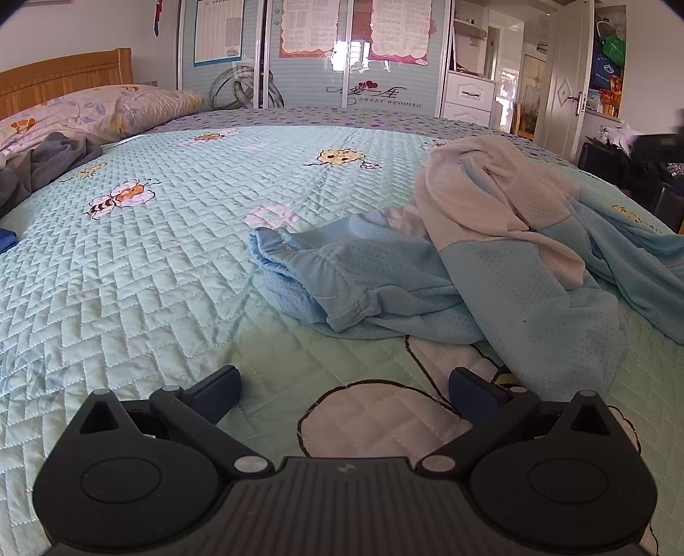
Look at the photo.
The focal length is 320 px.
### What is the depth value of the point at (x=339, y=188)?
33.8 cm

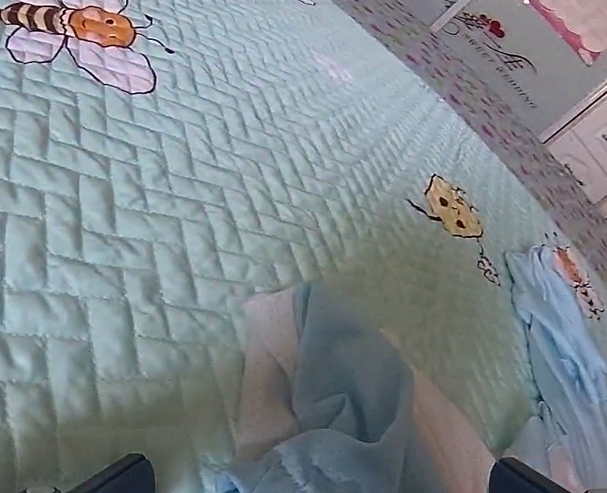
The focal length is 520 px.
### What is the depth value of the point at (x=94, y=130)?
22.3 cm

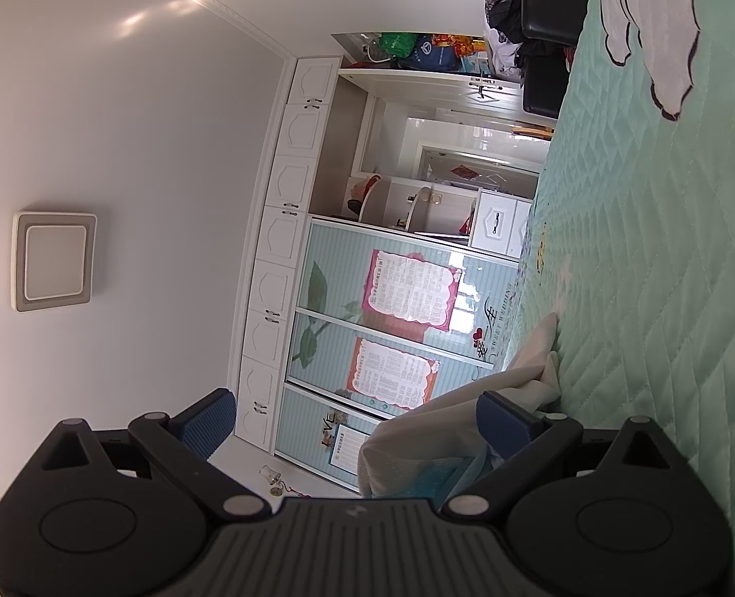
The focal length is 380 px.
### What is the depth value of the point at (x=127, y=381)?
207.0 cm

